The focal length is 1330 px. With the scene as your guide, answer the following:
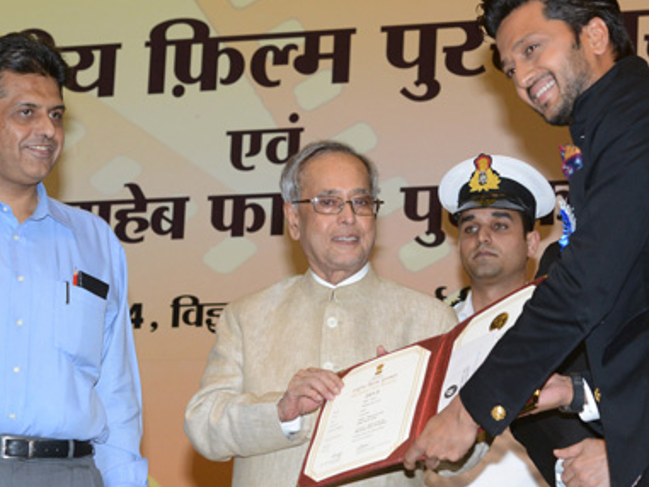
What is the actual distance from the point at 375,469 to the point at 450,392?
0.72 ft

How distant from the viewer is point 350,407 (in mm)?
2882

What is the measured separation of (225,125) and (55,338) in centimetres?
317

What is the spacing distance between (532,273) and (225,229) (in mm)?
1426

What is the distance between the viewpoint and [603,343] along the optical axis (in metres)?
2.46

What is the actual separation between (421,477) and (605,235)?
3.05 feet

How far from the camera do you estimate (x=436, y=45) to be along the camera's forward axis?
599cm

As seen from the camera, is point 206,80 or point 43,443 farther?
point 206,80

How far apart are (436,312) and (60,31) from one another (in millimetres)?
3840

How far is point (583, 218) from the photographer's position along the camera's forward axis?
248cm

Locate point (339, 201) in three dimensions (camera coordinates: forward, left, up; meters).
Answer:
(3.23, -0.04, 0.10)

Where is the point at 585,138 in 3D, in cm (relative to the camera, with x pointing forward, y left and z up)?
(254, -49, 20)

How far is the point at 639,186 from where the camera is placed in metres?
2.40

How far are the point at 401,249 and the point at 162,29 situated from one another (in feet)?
5.39

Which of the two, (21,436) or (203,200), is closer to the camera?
(21,436)

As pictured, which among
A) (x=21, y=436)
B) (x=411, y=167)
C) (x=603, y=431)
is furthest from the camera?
(x=411, y=167)

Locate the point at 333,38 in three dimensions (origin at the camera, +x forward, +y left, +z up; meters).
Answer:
(6.14, -0.04, 0.94)

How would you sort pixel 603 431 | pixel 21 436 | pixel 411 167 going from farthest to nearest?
pixel 411 167 > pixel 21 436 > pixel 603 431

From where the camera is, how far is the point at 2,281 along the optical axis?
3.10 m

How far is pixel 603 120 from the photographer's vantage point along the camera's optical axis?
8.19 feet

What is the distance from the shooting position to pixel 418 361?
285cm

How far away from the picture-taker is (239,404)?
3.00 m
